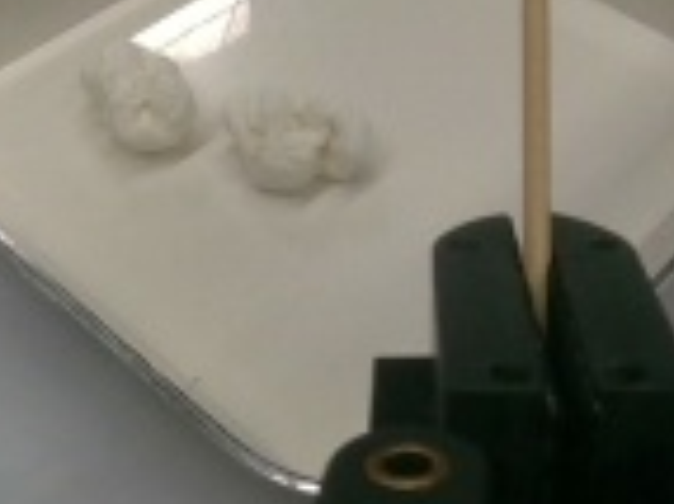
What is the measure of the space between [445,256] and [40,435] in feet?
0.327

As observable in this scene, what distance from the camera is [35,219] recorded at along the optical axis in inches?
7.91

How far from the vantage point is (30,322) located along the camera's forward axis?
18.8 centimetres

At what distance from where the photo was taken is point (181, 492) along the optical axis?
6.54 inches

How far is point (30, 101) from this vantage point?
0.727 ft

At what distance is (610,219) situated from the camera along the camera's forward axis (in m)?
0.196

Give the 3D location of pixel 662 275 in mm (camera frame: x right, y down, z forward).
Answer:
(55, 4, 168)

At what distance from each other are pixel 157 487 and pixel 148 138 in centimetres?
7.1

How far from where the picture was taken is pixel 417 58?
8.95 inches

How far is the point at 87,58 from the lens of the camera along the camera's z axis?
229 millimetres

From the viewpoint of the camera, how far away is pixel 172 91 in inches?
8.07

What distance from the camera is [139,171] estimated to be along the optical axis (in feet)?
0.680

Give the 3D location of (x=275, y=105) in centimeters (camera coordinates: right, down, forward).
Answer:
(-1.2, -2.9, 20.2)

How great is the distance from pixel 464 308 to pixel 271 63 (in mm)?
147

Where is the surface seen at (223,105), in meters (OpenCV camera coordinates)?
(-0.023, -0.031, 0.219)

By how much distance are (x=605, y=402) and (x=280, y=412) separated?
10.3cm

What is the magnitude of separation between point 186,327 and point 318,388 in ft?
0.088
